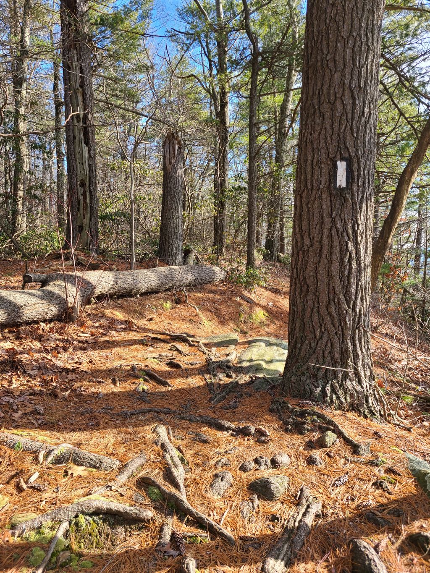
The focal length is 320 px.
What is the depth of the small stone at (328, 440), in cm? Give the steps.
Endpoints: (319, 447), (334, 433)
Real size ≈ 15.4 cm
Apparent size = √((334 - 319)² + (447 - 433)²) = 21 px
Distance from the camera = focal length × real size / apparent size = 320 × 15.4 / 21 = 234.7 cm
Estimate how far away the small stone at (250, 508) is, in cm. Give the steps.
Endpoints: (254, 494), (247, 520)
Real size ≈ 16.1 cm
Apparent size = √((254 - 247)² + (520 - 494)²) = 27 px
Distance from the camera = focal length × real size / apparent size = 320 × 16.1 / 27 = 190.8 cm
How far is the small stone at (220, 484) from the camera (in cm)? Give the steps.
Endpoints: (229, 471), (210, 494)
Real size ≈ 18.8 cm
Apparent size = √((229 - 210)² + (494 - 471)²) = 30 px
Distance from the camera = focal length × real size / apparent size = 320 × 18.8 / 30 = 200.5 cm
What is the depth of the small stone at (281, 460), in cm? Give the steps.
Endpoints: (270, 460), (290, 460)
Real size ≈ 14.2 cm
Apparent size = 290 - 270 = 20 px
Distance from the camera = focal length × real size / apparent size = 320 × 14.2 / 20 = 227.2 cm
